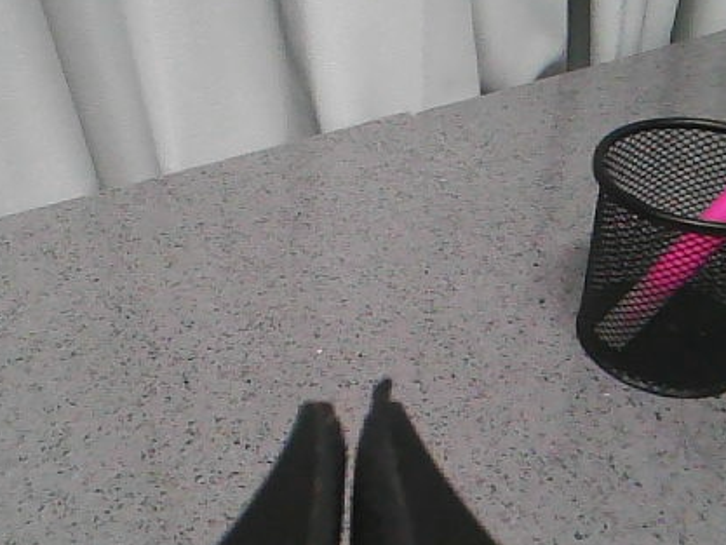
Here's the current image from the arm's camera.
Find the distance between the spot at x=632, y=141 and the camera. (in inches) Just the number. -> 15.4
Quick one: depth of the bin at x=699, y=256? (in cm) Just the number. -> 34.5
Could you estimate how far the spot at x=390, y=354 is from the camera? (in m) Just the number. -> 0.420
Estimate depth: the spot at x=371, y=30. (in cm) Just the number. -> 56.3
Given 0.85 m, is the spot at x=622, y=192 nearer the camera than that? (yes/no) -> Yes
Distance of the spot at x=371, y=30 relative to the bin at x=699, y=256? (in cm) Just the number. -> 29.6
